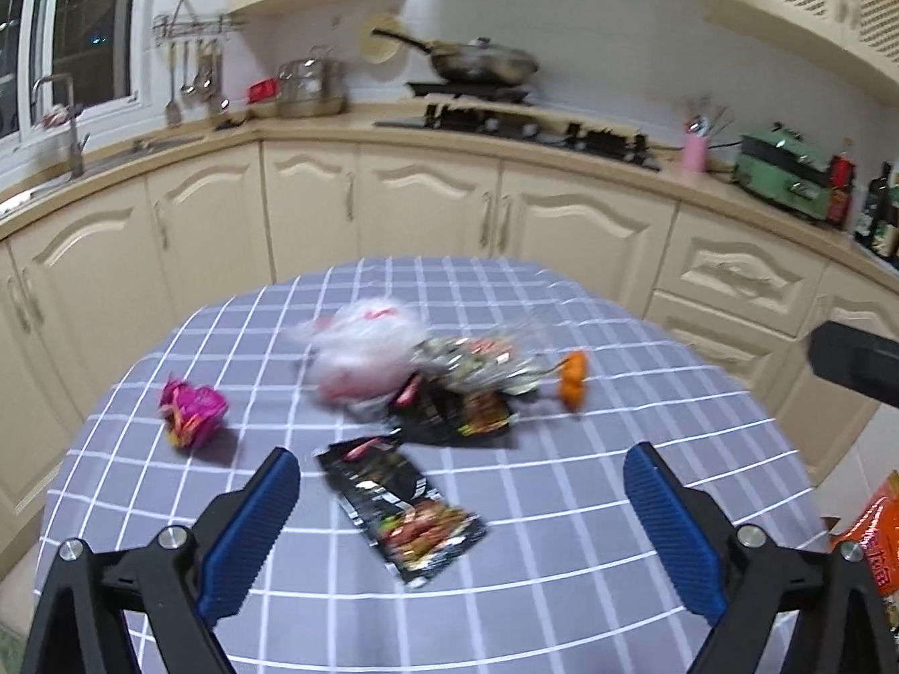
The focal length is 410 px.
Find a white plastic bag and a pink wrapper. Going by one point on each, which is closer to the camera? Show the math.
White plastic bag: at (364, 345), depth ≈ 26.2 cm
Pink wrapper: at (193, 412), depth ≈ 21.2 cm
Depths: 21.2 < 26.2
Closer to the camera: pink wrapper
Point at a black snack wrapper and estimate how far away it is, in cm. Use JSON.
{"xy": [383, 493], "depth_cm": 20.7}
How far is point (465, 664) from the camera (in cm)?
14.0
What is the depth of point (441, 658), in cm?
14.2
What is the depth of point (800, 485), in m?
0.22
